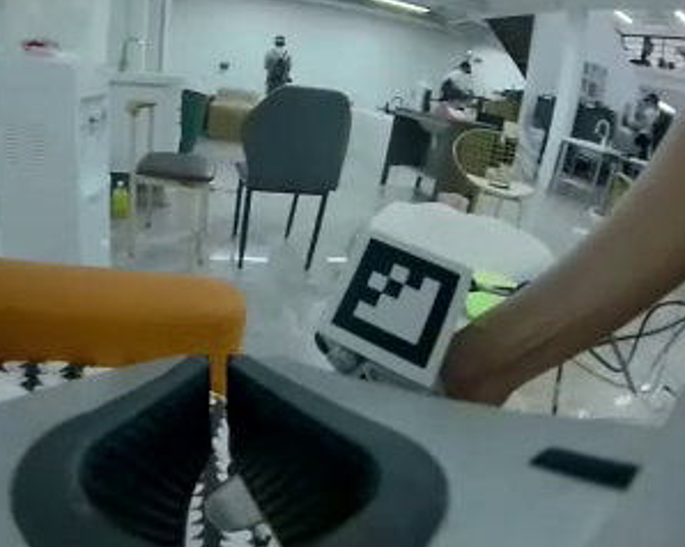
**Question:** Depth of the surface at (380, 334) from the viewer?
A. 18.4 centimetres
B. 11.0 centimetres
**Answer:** A

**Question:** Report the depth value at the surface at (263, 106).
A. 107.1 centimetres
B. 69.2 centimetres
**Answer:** A

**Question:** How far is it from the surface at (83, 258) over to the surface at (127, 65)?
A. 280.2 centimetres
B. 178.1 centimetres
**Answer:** B

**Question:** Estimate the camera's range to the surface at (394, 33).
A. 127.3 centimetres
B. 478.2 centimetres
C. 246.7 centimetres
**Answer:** B

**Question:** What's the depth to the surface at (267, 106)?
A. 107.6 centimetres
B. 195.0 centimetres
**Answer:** A

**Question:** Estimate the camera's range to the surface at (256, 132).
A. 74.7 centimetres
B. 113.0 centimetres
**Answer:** B

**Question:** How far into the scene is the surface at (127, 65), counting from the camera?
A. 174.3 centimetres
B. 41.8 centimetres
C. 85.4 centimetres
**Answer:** A

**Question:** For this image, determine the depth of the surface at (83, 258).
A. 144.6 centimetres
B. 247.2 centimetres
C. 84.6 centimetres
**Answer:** C

